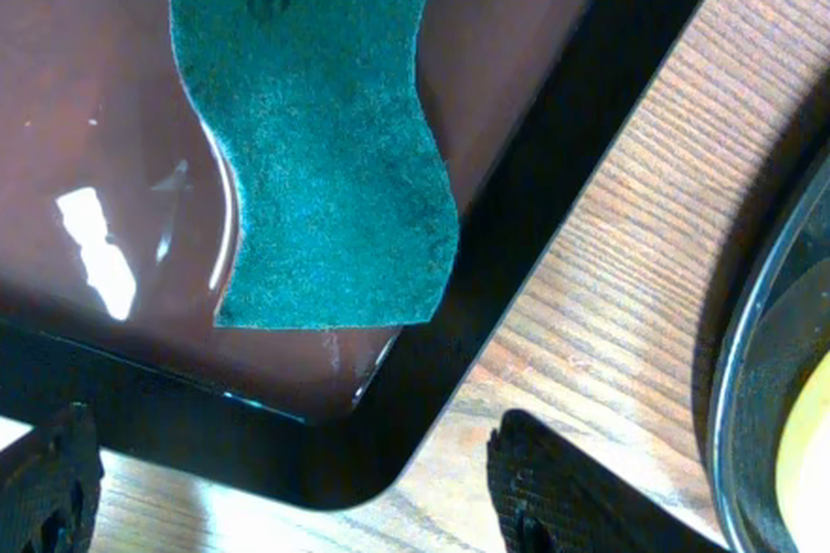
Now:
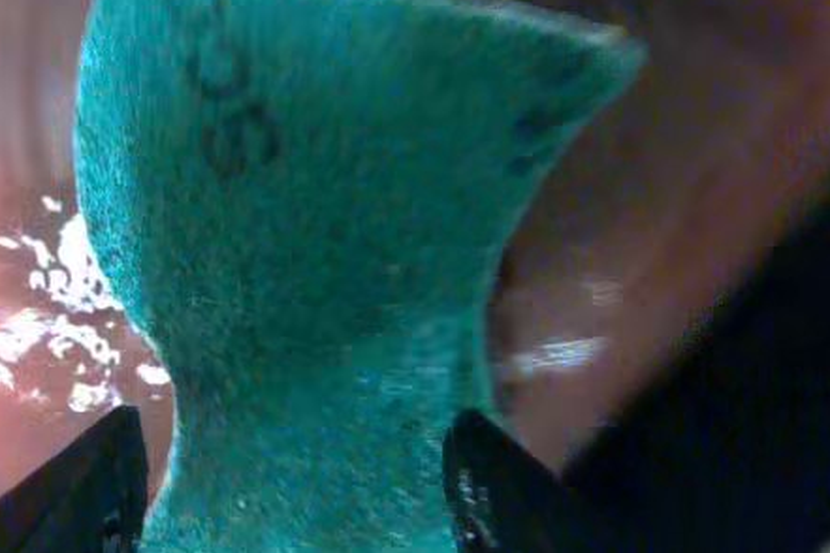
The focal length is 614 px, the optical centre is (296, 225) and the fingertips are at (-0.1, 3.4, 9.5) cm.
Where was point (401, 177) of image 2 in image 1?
[352, 7]
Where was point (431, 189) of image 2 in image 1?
[369, 11]
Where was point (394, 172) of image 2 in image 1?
[348, 5]
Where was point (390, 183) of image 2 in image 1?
[347, 11]
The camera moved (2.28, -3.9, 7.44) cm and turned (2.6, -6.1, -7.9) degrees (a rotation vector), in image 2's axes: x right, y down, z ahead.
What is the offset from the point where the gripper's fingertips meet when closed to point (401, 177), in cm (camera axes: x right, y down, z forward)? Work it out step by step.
Match in image 1: (352, 7)
Lens distortion: small
Corrected for the turn = (352, 7) rotated by (-2.6, 6.1, 7.9) degrees = (445, 48)
Shift in y = 48 - 177 = -129 px
Pixels from centre = 48 - 225 = -177 px
Depth = (focal length * move down - pixels from centre * move ahead) / shift = (614 * (-3.9) - (-177) * 7.44) / (-129) = (-2394.6 - (-1316.88)) / (-129) = -1077.72 / (-129) = 8.4 cm
Right of the camera = (x - centre x) * depth / focal length = (401 - 296) * 8.4 / 614 = 1.4 cm
Down from the camera = (y - centre y) * depth / focal length = (177 - 225) * 8.4 / 614 = -0.7 cm
From the fingertips = (right, down, depth) - fingertips = (1.4, -0.7, 8.4) - (-0.1, 3.4, 9.5) = (1.5, -4.1, -1.1) cm
Would the fingertips close on that exact spot? no
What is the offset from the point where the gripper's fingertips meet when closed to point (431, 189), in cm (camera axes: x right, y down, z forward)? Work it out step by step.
Match in image 1: (369, 11)
Lens distortion: small
Corrected for the turn = (369, 11) rotated by (-2.6, 6.1, 7.9) degrees = (462, 54)
Shift in y = 54 - 189 = -135 px
Pixels from centre = 54 - 225 = -171 px
Depth = (focal length * move down - pixels from centre * move ahead) / shift = (614 * (-3.9) - (-171) * 7.44) / (-135) = (-2394.6 - (-1272.24)) / (-135) = -1122.36 / (-135) = 8.3 cm
Right of the camera = (x - centre x) * depth / focal length = (431 - 296) * 8.3 / 614 = 1.8 cm
Down from the camera = (y - centre y) * depth / focal length = (189 - 225) * 8.3 / 614 = -0.5 cm
From the fingertips = (right, down, depth) - fingertips = (1.8, -0.5, 8.3) - (-0.1, 3.4, 9.5) = (1.9, -3.9, -1.2) cm
Would the fingertips close on that exact spot? no
